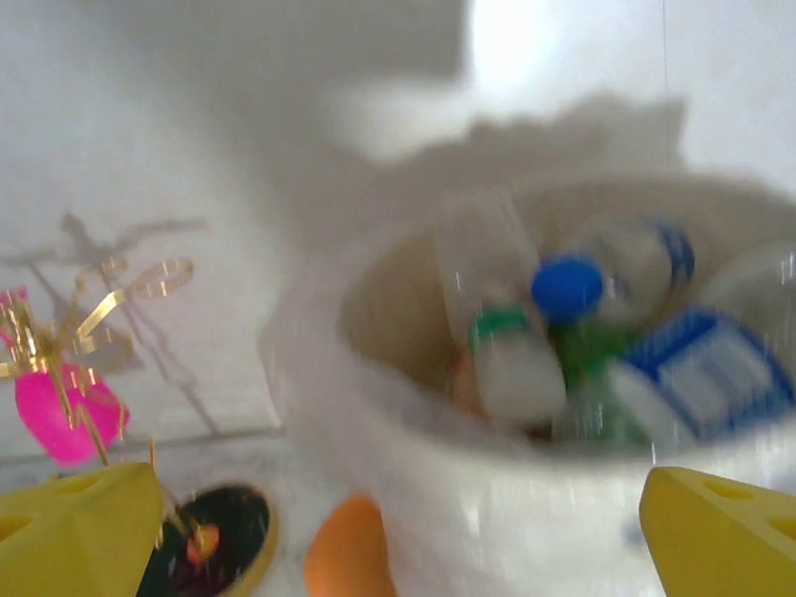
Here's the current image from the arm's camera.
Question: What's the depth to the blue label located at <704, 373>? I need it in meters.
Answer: Along the camera's viewing axis, the blue label located at <704, 373> is 0.184 m out.

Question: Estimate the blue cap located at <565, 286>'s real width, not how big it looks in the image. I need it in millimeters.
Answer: A gripper closing on the blue cap located at <565, 286> needs an opening of about 33 mm.

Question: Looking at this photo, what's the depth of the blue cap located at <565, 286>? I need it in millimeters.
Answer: The blue cap located at <565, 286> sits 231 mm from the camera.

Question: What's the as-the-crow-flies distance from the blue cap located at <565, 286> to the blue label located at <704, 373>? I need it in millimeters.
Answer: The 3D distance between the blue cap located at <565, 286> and the blue label located at <704, 373> comes to 69 mm.

